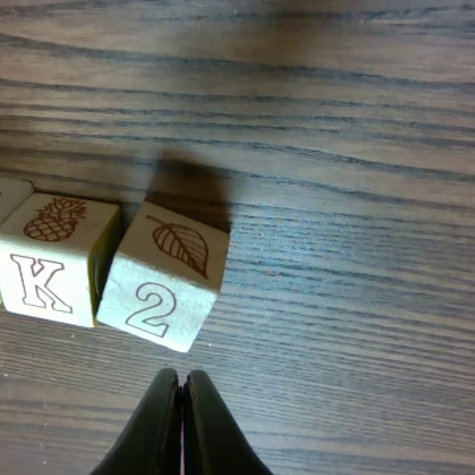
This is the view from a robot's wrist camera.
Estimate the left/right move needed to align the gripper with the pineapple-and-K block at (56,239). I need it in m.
0.035 m to the left
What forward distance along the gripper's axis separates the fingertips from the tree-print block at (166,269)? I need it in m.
0.029 m
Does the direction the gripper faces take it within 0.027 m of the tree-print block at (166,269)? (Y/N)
Y
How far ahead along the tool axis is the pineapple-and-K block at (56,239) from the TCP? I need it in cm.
3.9 cm
